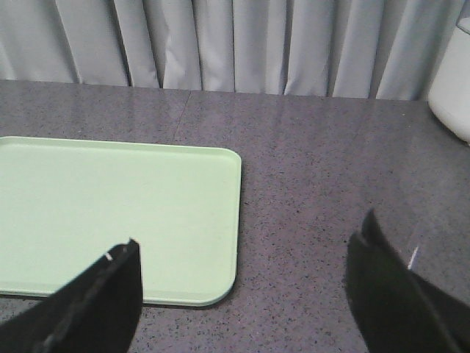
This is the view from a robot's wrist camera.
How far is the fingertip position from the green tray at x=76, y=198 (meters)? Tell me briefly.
Close to 0.386 metres.

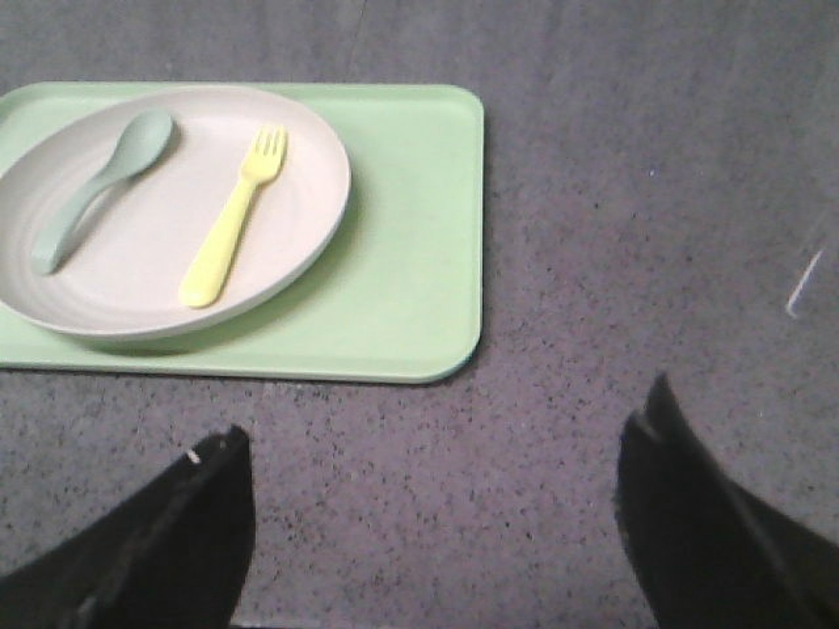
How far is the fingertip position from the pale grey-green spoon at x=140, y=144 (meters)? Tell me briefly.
Close to 0.408 metres.

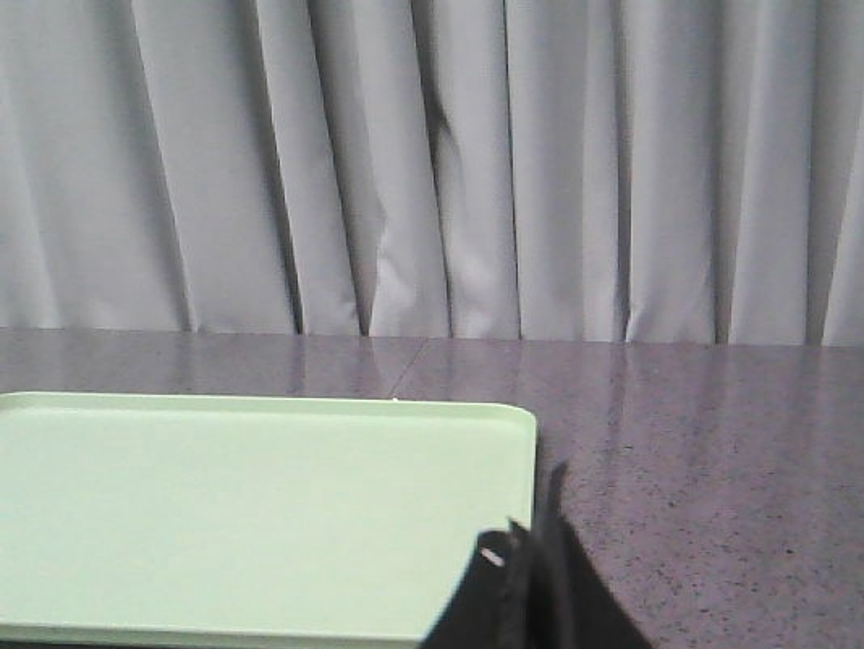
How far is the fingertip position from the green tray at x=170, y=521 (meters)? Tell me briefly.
Close to 0.325 metres.

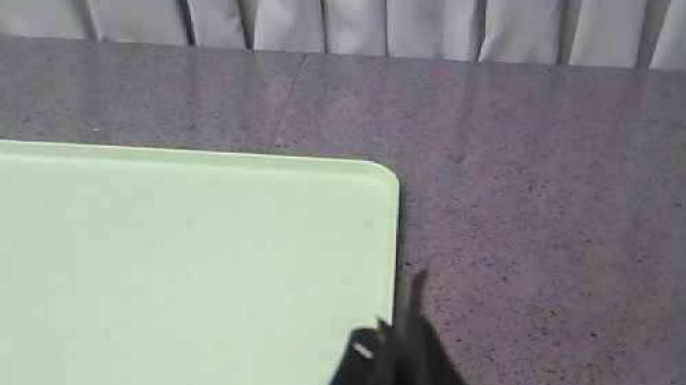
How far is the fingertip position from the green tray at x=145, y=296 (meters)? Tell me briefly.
Close to 0.336 metres.

